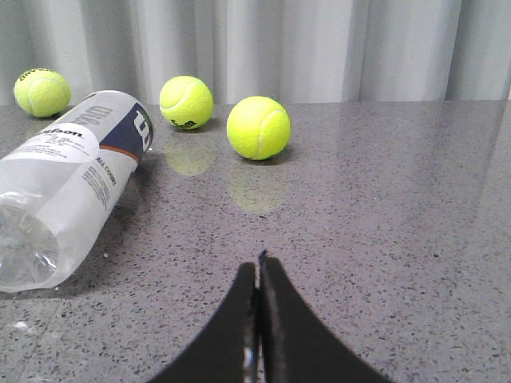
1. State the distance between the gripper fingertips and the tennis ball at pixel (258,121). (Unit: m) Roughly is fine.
0.29
